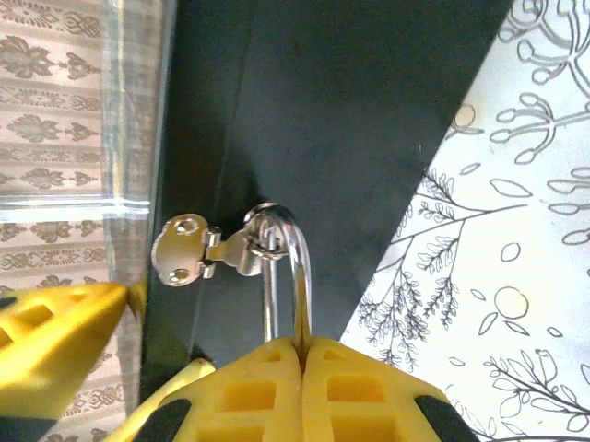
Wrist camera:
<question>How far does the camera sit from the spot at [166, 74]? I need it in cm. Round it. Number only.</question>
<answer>6</answer>
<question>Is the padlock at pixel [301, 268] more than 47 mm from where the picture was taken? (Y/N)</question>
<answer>Y</answer>
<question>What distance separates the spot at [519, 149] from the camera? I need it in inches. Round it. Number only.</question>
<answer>4</answer>
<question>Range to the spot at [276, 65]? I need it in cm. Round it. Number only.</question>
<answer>7</answer>
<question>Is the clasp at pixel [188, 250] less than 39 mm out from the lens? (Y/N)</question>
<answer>N</answer>
